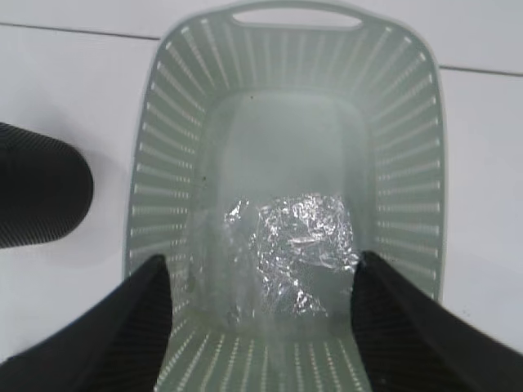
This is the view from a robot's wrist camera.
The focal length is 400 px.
Measured at the fingertips, my distance to the crumpled plastic sheet at (290, 246) is 163mm.
